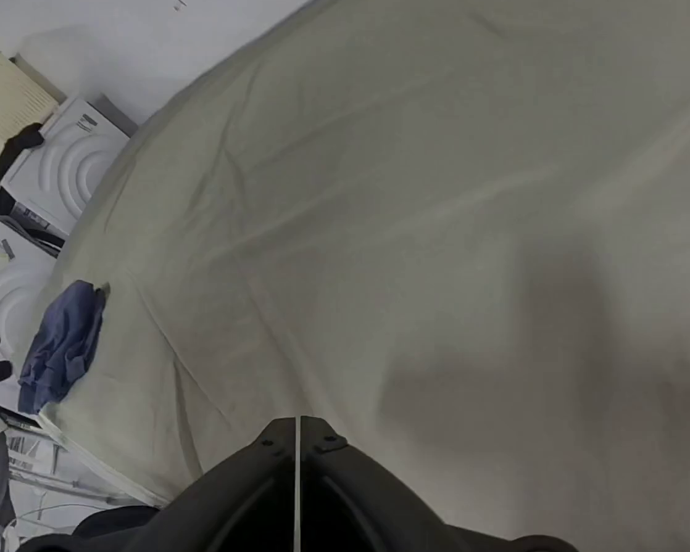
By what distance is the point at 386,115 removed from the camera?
0.947 ft

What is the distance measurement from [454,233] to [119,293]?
1.434 feet

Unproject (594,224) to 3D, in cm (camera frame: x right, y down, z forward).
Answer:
(13.2, -2.6, 15.5)

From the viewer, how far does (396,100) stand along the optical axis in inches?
11.53

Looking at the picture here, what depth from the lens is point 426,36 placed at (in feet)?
1.070

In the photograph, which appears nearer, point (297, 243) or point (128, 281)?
point (297, 243)

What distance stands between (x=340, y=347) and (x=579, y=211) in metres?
0.155

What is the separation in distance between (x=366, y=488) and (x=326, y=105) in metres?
0.373

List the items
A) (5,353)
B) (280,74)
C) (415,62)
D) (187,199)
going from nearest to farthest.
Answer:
1. (415,62)
2. (187,199)
3. (280,74)
4. (5,353)

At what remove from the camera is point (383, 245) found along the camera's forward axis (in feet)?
0.729

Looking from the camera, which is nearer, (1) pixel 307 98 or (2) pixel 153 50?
(1) pixel 307 98

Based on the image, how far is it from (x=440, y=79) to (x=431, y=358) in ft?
0.795

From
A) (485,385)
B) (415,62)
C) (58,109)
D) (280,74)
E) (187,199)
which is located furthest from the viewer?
(58,109)

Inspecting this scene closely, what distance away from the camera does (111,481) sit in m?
0.325

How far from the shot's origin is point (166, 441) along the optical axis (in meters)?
0.235

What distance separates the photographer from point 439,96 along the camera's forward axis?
0.870 feet

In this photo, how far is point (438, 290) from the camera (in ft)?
0.616

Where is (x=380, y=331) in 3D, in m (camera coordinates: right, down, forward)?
(0.020, 0.031, 0.195)

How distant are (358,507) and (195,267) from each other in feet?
1.024

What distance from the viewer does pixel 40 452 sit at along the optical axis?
1171 millimetres

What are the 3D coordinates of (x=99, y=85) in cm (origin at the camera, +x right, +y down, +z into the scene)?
(-106.9, -86.8, 114.3)

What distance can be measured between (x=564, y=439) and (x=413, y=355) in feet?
0.283

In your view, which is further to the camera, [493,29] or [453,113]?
[493,29]
